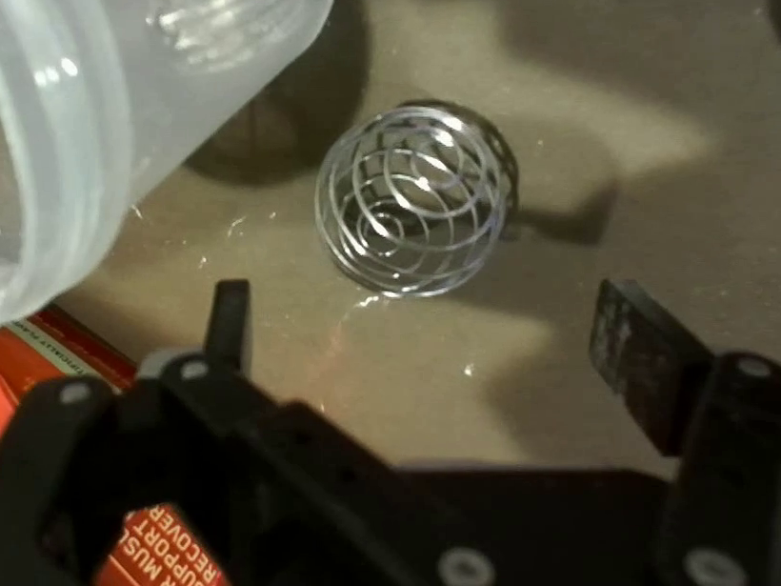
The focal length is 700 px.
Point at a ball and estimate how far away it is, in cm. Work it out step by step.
Pixel: (412, 200)
Opposite edges: (375, 116), (463, 284)
Size in the image = √((463 - 375)² + (284 - 116)²) = 190 px
Physical size ≈ 6.3 cm
Depth = focal length × physical size / size in the image = 700 × 6.3 / 190 = 23.2 cm
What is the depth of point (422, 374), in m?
0.26
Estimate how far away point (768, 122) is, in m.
0.17
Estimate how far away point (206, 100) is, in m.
0.14
